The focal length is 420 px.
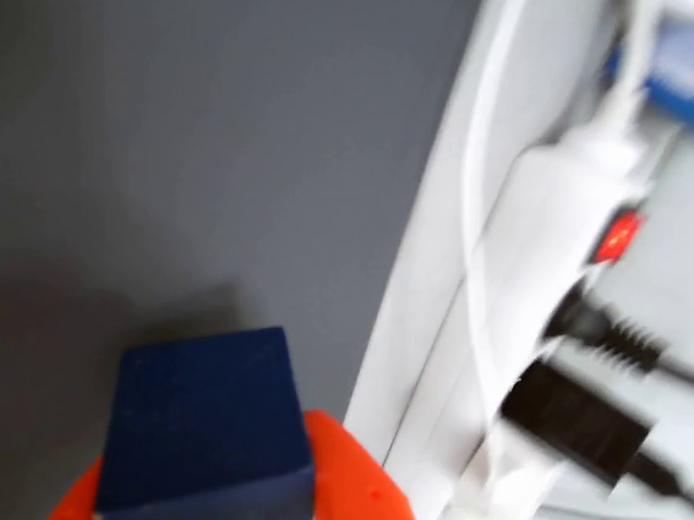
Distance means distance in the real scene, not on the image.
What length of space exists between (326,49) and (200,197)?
2.29 inches

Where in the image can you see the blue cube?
[203,432]

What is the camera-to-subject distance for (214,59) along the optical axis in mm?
108

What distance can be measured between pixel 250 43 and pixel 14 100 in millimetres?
55

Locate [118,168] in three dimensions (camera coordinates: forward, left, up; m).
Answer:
(0.105, 0.056, 0.022)

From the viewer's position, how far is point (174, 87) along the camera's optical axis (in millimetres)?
105

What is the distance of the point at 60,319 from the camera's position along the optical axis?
113 millimetres

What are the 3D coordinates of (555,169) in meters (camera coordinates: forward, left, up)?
(0.231, -0.114, 0.050)

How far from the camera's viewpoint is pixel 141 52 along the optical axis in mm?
97

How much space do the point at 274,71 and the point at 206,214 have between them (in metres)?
0.046

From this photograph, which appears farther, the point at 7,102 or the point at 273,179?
the point at 273,179

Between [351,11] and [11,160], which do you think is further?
[351,11]

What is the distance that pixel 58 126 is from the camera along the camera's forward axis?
0.093 meters

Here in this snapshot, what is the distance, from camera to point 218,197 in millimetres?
128

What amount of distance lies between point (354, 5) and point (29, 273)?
0.114 metres

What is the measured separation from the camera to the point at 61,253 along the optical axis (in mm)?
106

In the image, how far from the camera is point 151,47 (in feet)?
0.321
